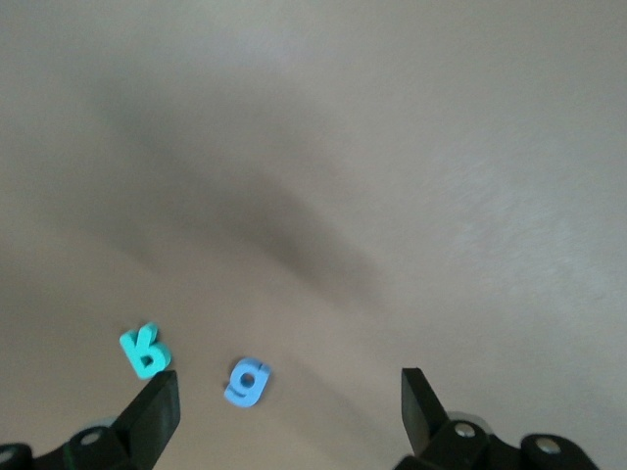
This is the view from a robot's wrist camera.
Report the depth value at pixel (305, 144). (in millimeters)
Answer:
228 mm.
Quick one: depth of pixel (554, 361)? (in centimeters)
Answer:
23.4 cm.
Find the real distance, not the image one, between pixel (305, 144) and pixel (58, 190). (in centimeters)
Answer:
17.0 cm.
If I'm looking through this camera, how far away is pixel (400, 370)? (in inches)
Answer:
9.7 in.
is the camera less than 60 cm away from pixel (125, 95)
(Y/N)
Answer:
Y.
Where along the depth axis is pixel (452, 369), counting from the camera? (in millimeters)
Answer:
243 mm.
